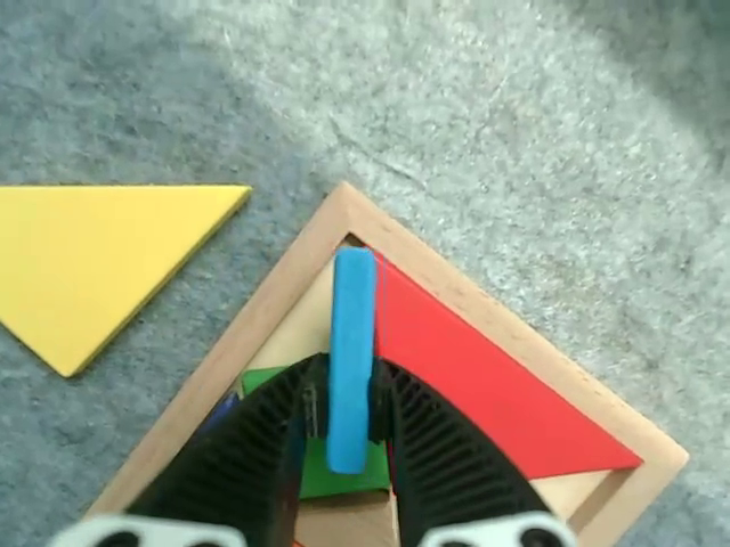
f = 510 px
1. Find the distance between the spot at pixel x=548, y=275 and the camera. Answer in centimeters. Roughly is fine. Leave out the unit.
14
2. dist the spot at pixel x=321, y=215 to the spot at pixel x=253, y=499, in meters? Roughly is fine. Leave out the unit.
0.07
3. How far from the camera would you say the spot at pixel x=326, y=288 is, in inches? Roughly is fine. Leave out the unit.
5
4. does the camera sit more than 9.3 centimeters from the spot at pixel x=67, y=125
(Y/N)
Y
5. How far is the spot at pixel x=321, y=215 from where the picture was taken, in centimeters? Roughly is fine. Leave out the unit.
13
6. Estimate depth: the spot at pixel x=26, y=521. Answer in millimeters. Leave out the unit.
147
